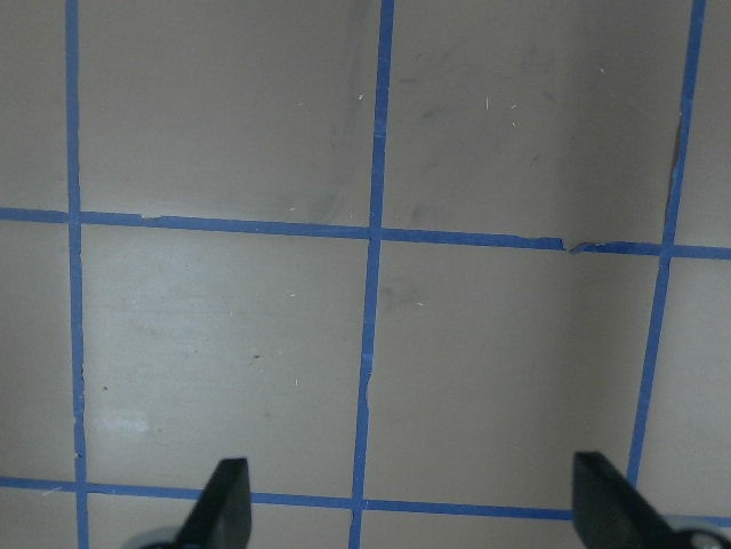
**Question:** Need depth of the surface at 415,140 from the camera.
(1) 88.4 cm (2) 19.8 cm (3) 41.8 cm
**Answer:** 3

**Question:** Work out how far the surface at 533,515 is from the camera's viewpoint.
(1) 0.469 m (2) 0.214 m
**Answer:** 1

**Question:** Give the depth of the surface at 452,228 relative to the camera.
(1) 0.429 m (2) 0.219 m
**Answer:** 1

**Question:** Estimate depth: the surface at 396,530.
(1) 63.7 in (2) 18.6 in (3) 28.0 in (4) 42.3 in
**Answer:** 2

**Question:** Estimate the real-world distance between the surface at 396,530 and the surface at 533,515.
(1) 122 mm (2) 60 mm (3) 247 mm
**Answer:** 1

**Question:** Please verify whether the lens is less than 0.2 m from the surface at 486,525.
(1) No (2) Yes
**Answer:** 1

